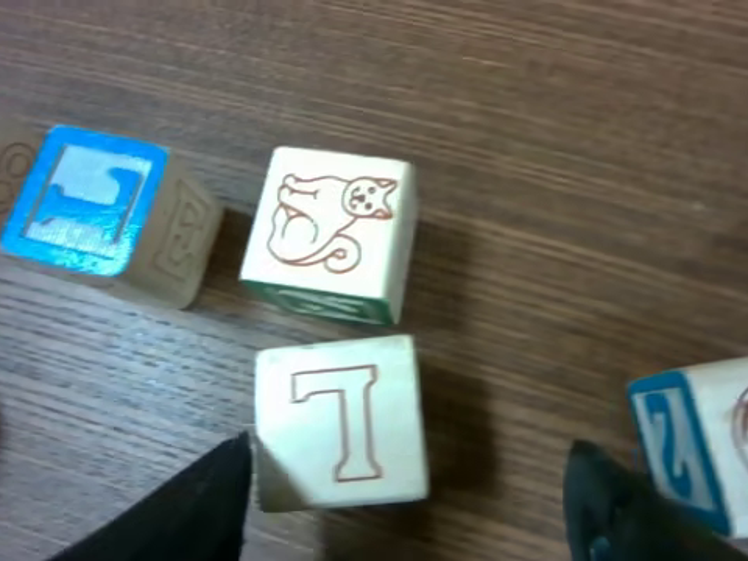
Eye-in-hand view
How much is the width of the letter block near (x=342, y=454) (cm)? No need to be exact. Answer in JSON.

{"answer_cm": 3}

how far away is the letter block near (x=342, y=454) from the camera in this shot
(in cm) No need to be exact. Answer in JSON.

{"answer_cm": 9}

